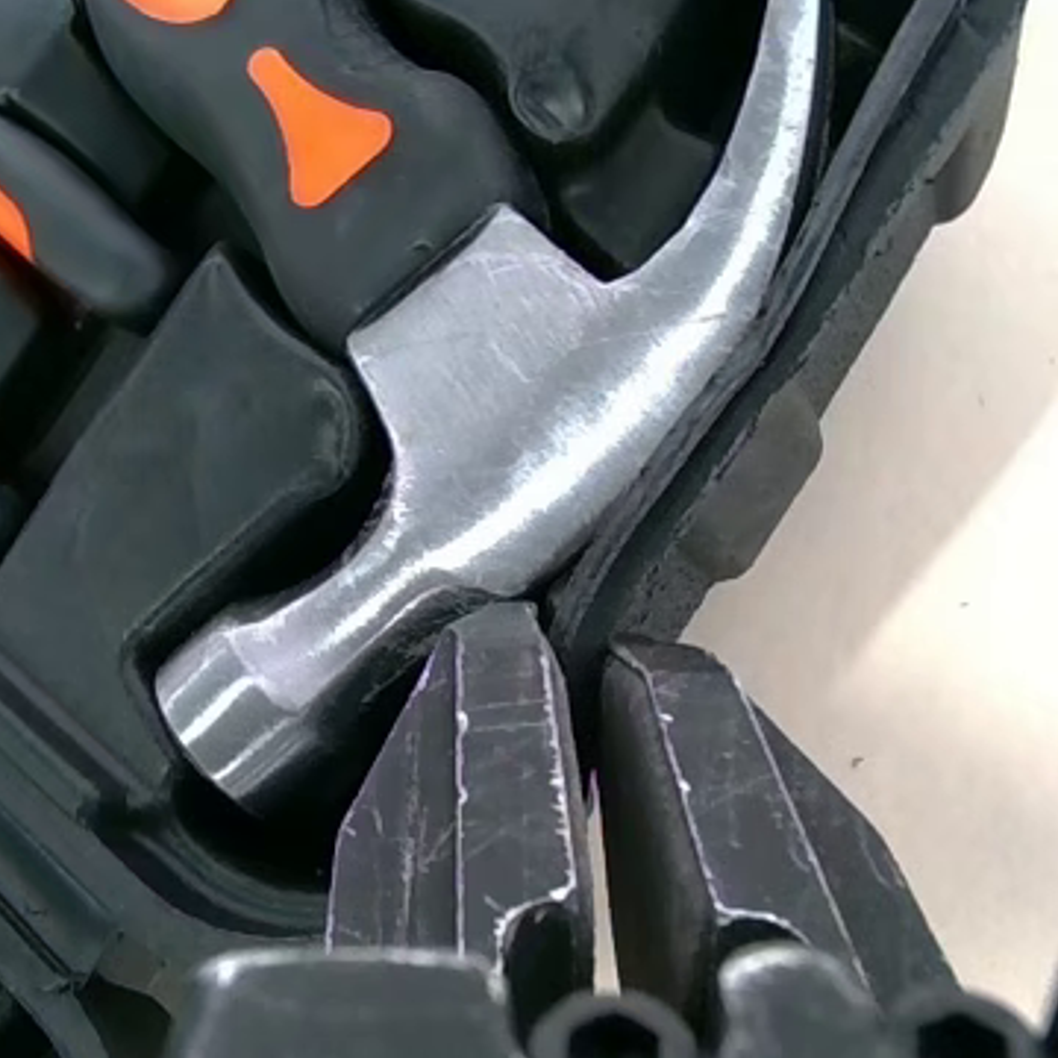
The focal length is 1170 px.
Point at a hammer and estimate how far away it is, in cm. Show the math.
Pixel: (530, 383)
Edge pixels: (169, 720), (813, 114)
Size in the image = √((813 − 169)² + (720 − 114)²) = 884 px
True size ≈ 8.7 cm
Distance from the camera = focal length × true size ÷ size in the image = 1170 × 8.7 ÷ 884 = 11.5 cm
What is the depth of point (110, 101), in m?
0.158
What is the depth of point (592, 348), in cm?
11.0
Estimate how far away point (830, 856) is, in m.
0.070
